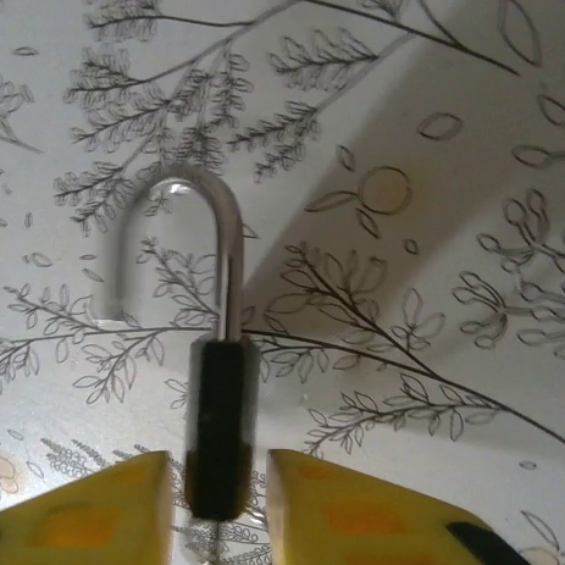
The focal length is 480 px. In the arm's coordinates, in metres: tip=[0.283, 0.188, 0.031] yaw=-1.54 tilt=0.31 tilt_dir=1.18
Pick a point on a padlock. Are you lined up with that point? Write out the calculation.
Padlock: at (217, 420)
Spot straight below the gripper: (220, 474)
Offset right in the image ≈ 0.000 m
Offset up in the image ≈ 0.014 m
Image right, in the arm's axes = (cos(yaw), sin(yaw)) = (cos(-1.54), sin(-1.54)) = (0.031, -1.000)
Image up, in the arm's axes = (-sin(yaw), cos(yaw)) = (1.000, 0.031)
Move = offset right × image right + offset up × image up = 0.000 × (0.031, -1.000) + 0.014 × (1.000, 0.031) = (0.014, 0.000) m
New position = tip + move = (0.283, 0.188) + (0.014, 0.000) = (0.297, 0.188) m
Length of the move = √(0.014² + 0.000²) = 0.014 m
Lined up (within 0.02 m)? 0.014 < 0.02, so yes
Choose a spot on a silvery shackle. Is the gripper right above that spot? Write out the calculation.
Silvery shackle: at (230, 250)
Spot straight below the gripper: (220, 474)
Offset right in the image ≈ -0.001 m
Offset up in the image ≈ 0.042 m
Image right, in the arm's axes = (cos(yaw), sin(yaw)) = (cos(-1.54), sin(-1.54)) = (0.031, -1.000)
Image up, in the arm's axes = (-sin(yaw), cos(yaw)) = (1.000, 0.031)
Move = offset right × image right + offset up × image up = -0.001 × (0.031, -1.000) + 0.042 × (1.000, 0.031) = (0.042, 0.002) m
New position = tip + move = (0.283, 0.188) + (0.042, 0.002) = (0.325, 0.190) m
Length of the move = √(0.042² + 0.002²) = 0.042 m
Lined up (within 0.02 m)? 0.042 ≥ 0.02, so no
